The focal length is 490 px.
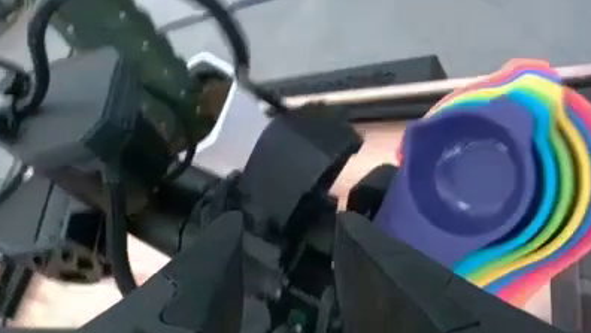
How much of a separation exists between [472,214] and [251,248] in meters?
0.09

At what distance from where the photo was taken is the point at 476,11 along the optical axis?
1767 millimetres

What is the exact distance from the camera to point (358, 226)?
9.8cm

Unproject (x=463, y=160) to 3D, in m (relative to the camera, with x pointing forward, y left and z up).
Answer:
(0.195, -0.064, 0.002)

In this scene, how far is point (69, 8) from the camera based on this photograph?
13.44 inches

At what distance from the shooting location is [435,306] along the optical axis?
2.63 inches

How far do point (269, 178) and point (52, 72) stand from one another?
0.412 feet

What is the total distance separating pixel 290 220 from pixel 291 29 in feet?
6.95

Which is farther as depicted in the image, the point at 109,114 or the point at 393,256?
the point at 109,114

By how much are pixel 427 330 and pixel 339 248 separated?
36mm

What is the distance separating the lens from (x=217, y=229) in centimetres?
9.4

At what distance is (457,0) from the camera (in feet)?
6.01

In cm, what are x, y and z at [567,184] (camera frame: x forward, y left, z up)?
(17.9, -9.4, -0.6)

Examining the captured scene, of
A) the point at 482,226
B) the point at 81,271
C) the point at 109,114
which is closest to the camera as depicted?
the point at 482,226

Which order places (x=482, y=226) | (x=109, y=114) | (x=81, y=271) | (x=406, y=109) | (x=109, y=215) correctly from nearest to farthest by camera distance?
(x=482, y=226) < (x=109, y=114) < (x=109, y=215) < (x=81, y=271) < (x=406, y=109)

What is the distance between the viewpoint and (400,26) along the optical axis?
1913 millimetres

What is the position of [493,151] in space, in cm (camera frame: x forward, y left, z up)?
(18.9, -7.3, 0.6)

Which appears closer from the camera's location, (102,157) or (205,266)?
(205,266)

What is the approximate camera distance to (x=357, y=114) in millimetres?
534

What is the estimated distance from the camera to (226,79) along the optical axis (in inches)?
18.71

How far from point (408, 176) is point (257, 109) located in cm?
29.6

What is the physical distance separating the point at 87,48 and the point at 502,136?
0.31 meters
